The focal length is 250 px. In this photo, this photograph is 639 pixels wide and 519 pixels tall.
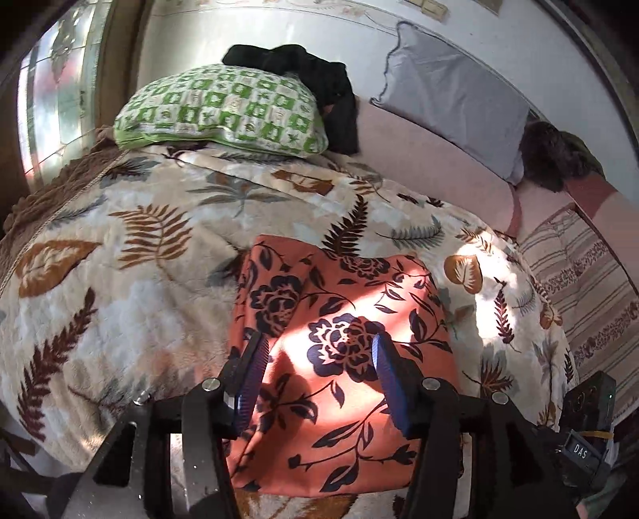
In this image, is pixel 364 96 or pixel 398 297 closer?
pixel 398 297

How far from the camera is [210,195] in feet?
1.20

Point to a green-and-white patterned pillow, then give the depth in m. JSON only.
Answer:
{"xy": [224, 107], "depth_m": 0.382}

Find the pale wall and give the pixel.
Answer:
(260, 28)

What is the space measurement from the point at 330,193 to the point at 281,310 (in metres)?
0.33

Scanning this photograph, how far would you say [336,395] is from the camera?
17.7cm

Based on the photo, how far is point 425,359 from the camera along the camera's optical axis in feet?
0.67

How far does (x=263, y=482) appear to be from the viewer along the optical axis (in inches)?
4.80

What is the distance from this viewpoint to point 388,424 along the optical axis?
16.6cm

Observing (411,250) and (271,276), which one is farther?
(411,250)

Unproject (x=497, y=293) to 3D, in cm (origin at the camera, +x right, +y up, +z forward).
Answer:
(40.3, -4.2, 44.5)

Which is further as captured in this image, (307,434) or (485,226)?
(485,226)

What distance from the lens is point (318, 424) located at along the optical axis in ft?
0.53

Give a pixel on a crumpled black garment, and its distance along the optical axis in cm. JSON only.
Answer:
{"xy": [315, 83], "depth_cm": 50.2}

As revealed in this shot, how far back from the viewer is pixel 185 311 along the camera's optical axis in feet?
0.71

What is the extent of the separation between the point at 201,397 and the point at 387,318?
0.20 m

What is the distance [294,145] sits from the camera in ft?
1.52

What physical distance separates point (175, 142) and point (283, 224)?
33.9 centimetres

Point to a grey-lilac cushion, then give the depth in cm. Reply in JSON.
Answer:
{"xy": [451, 95], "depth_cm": 54.1}

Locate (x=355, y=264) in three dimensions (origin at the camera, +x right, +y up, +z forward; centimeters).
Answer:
(4.5, 1.2, 29.6)
